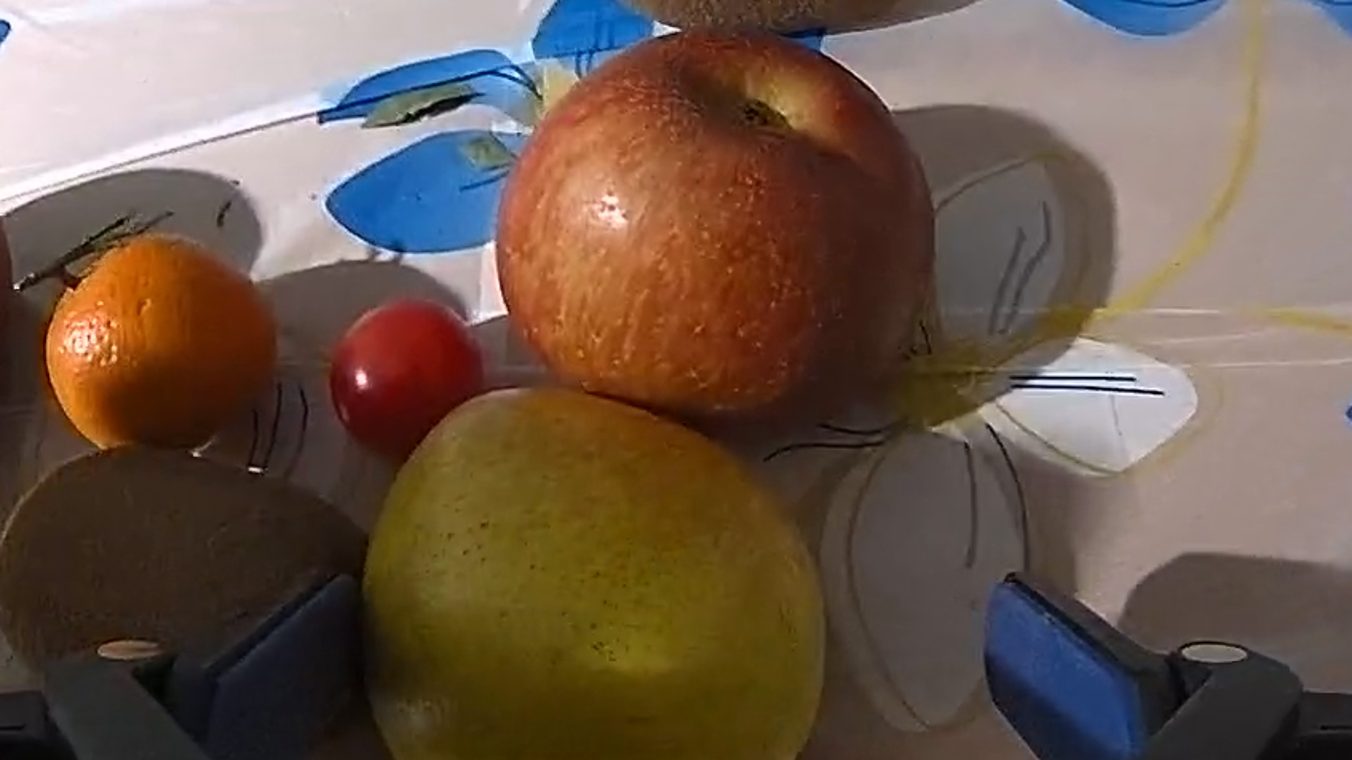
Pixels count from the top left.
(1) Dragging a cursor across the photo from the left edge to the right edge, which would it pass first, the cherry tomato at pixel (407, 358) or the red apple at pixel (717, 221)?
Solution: the cherry tomato
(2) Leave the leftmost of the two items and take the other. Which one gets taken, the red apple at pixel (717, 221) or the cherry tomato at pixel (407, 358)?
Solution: the red apple
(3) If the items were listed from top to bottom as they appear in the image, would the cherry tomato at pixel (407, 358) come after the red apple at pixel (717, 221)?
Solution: yes
